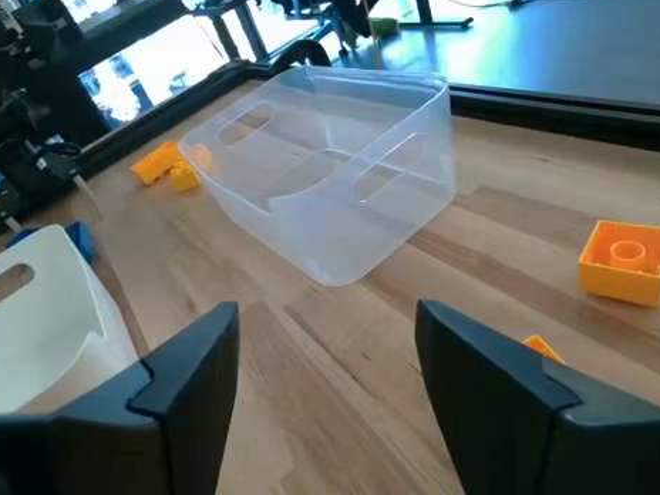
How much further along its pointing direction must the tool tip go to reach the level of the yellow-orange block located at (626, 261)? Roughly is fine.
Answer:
0.10 metres
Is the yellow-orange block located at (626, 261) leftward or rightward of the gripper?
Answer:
Right
